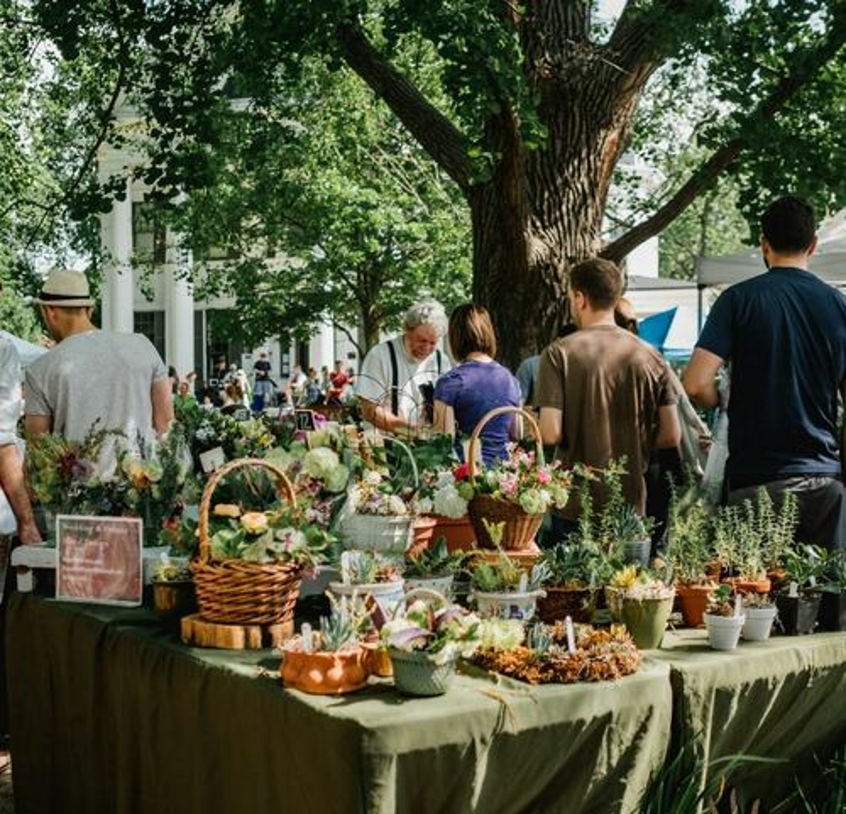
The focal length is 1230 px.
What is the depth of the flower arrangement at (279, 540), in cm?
269.9
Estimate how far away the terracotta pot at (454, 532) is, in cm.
356.4
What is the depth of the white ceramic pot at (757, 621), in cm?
290.0
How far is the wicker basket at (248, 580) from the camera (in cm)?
270.3
